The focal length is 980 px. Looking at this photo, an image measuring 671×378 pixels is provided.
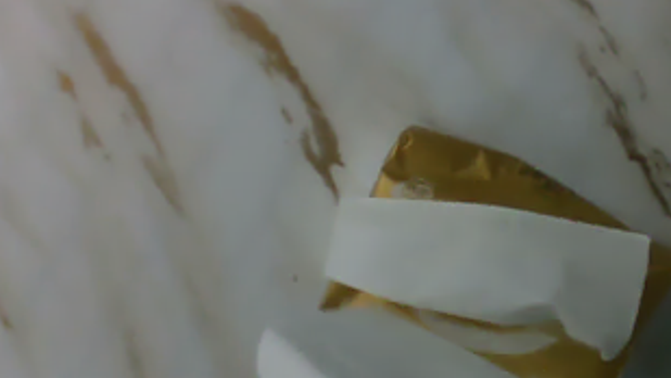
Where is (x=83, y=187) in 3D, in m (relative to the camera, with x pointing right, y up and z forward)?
(-0.116, 0.000, 0.473)

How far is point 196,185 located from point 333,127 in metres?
0.07

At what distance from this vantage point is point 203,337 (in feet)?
1.54

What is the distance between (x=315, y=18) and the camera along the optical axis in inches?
17.44

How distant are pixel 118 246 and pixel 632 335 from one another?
239mm

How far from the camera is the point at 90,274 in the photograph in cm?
47.7

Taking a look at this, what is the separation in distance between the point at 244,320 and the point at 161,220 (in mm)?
60

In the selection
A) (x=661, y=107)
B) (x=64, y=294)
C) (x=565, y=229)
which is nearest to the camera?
(x=565, y=229)

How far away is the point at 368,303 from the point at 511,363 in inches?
2.47

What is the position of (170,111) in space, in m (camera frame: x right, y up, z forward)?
(-0.075, 0.035, 0.461)

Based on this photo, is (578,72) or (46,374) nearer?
(578,72)

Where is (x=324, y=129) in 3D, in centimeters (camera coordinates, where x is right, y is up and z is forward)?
(-0.5, 2.7, 44.7)

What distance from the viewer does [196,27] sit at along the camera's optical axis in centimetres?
45.4

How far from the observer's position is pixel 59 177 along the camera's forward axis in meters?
0.47

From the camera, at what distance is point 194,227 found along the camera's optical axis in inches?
18.28

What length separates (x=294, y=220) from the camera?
454mm

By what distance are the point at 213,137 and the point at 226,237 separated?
0.05 metres

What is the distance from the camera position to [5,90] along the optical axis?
1.563 ft

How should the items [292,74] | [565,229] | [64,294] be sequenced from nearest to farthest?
[565,229]
[292,74]
[64,294]

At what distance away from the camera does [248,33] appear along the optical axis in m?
0.45

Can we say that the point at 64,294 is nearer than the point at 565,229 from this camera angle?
No

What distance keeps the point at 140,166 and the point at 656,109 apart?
236 mm

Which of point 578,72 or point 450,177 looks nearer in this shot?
point 450,177
